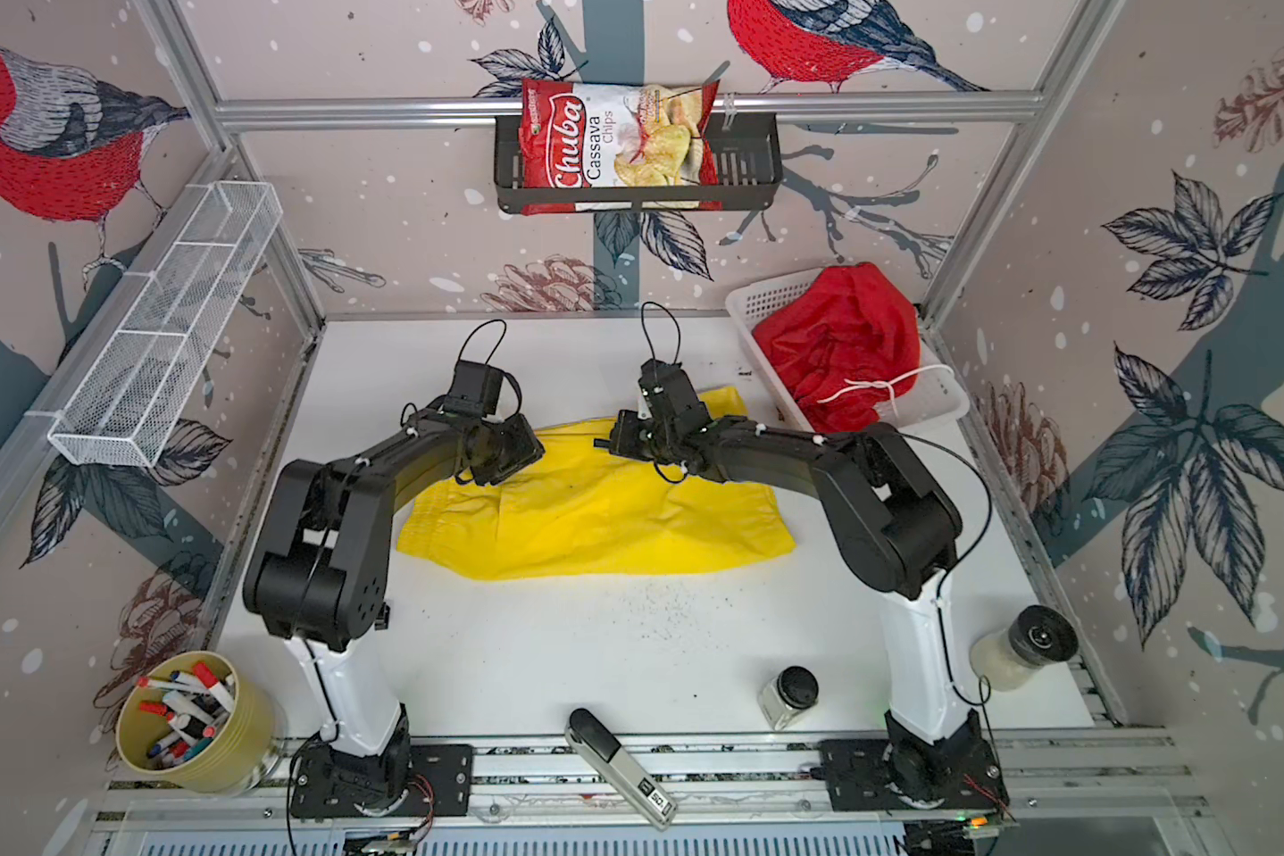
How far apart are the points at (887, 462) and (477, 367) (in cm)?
47.6
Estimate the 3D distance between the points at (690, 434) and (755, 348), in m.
0.31
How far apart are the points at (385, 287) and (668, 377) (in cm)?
67.3
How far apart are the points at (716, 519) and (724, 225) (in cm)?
53.5
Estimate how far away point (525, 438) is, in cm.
88.4
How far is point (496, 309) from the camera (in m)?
1.29
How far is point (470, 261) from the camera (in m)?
1.22
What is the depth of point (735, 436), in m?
0.73
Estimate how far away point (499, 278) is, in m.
1.24
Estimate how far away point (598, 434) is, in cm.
104.5
